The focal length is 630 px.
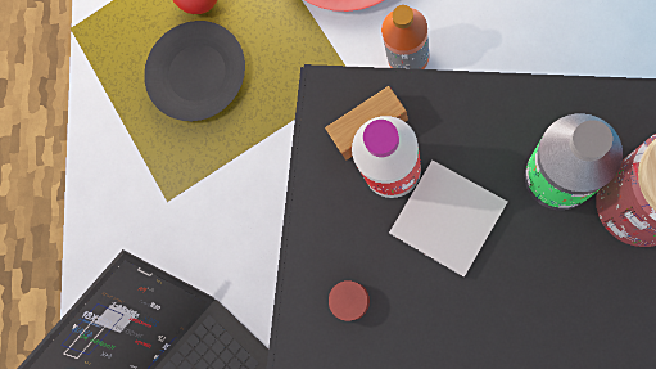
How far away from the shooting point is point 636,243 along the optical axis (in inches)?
22.46

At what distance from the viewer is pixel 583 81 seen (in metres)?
0.63

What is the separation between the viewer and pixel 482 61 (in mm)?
1008

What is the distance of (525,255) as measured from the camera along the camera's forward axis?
0.60m

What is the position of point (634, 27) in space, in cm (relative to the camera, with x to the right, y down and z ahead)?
(48.5, -24.7, 97.4)

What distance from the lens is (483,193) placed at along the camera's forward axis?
2.018ft

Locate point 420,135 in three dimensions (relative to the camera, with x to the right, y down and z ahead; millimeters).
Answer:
(96, -51, 648)

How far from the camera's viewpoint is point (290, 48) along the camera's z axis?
1.07m

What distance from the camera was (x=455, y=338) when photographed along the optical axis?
60.2 centimetres

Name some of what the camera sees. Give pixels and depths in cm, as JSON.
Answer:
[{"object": "block", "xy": [361, 115], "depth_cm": 63.1}]

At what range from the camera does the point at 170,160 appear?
1071 millimetres
